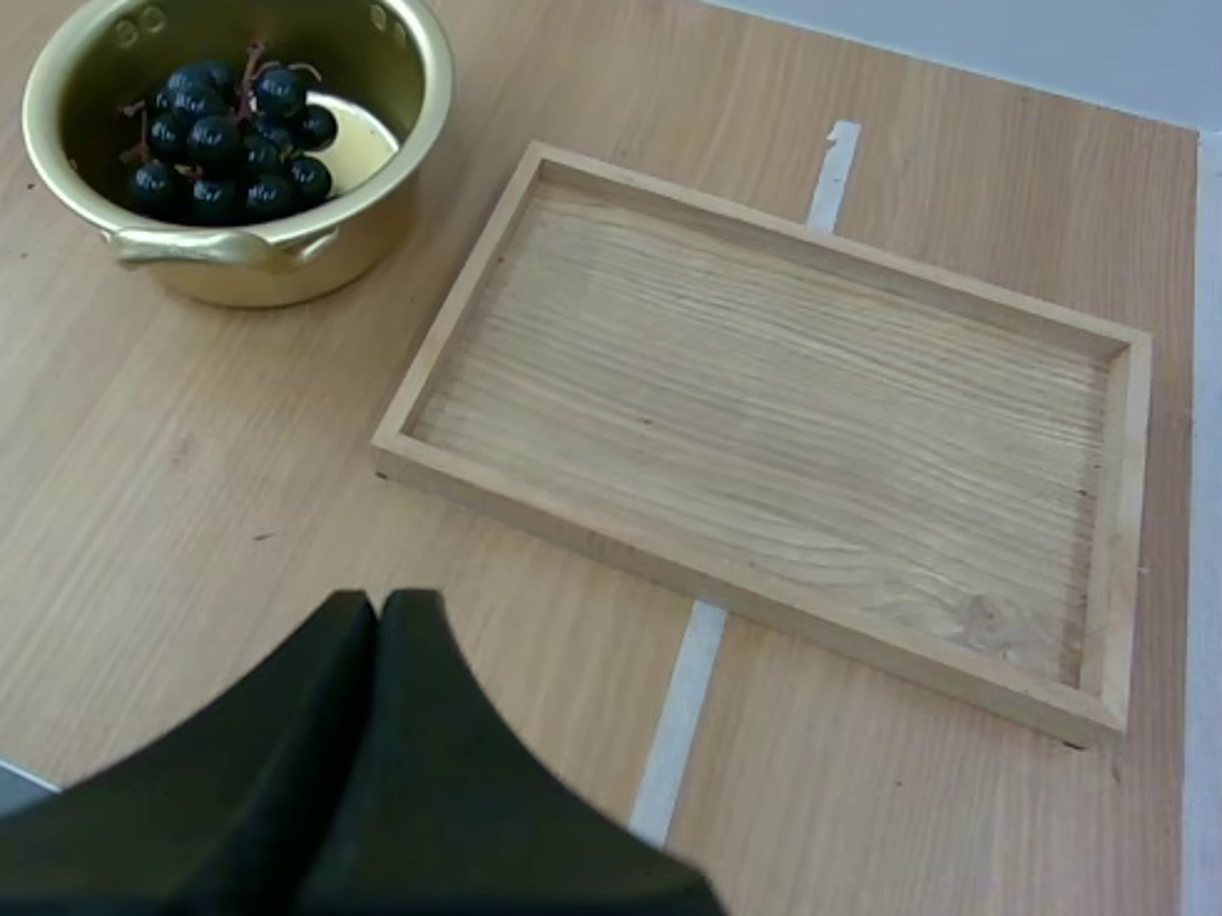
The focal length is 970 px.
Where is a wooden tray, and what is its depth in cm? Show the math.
Location: (439, 466)
Edges: (453, 283), (1135, 549)
Span in pixels = √((1135 − 453)² + (549 − 283)²) = 732 px
True span ≈ 26.2 cm
Distance = focal length × true span / span in pixels = 970 × 26.2 / 732 = 34.7 cm
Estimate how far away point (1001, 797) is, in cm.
31.1
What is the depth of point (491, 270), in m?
0.404
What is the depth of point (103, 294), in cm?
41.2
